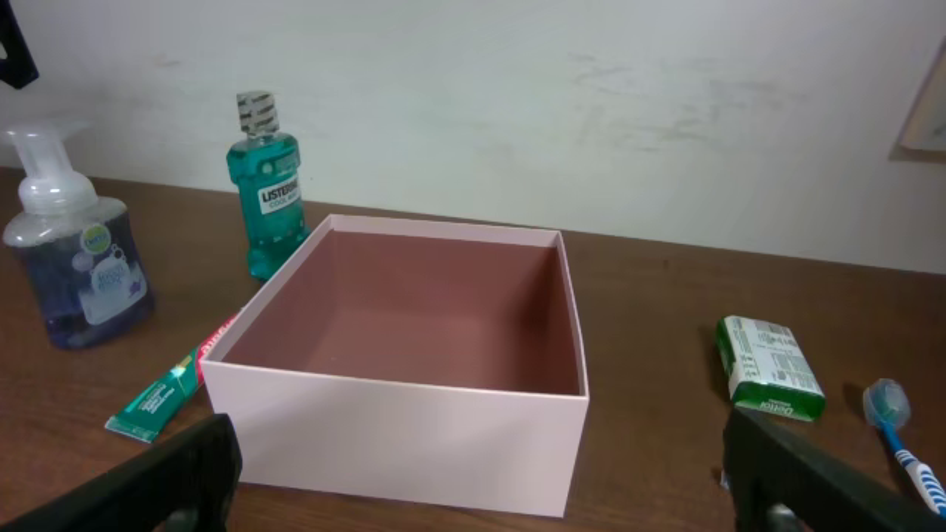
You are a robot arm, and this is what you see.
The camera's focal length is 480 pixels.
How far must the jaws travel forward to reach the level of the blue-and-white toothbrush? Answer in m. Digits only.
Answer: 0.197
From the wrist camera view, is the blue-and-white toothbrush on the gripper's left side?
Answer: no
